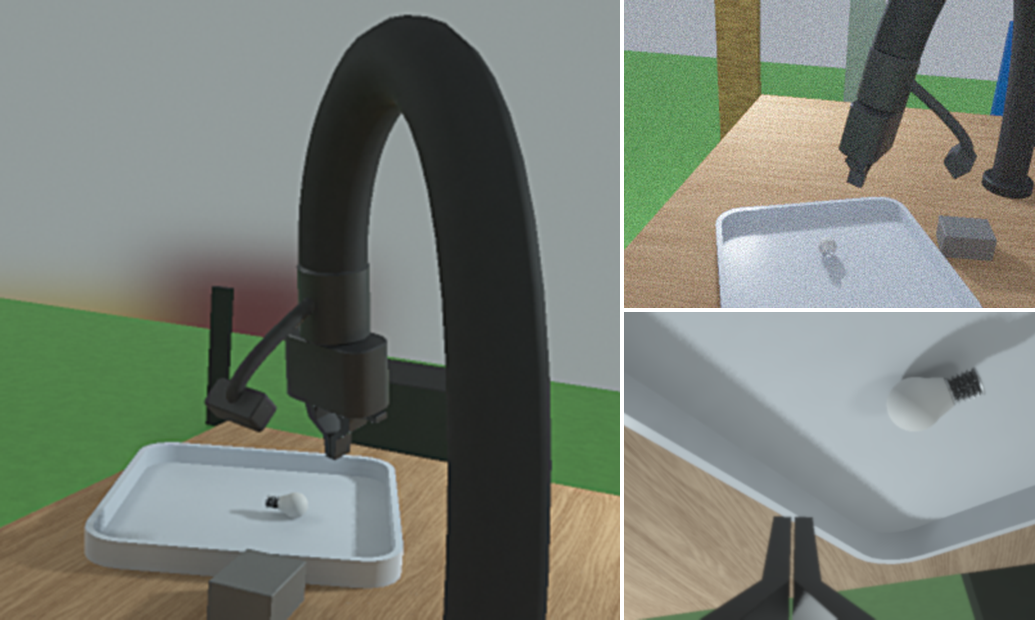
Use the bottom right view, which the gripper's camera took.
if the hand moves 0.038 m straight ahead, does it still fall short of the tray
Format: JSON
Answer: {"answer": true}
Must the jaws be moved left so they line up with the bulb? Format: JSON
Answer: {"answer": false}
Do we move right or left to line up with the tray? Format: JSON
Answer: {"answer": "right"}
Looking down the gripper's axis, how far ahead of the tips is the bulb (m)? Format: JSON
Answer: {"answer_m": 0.066}
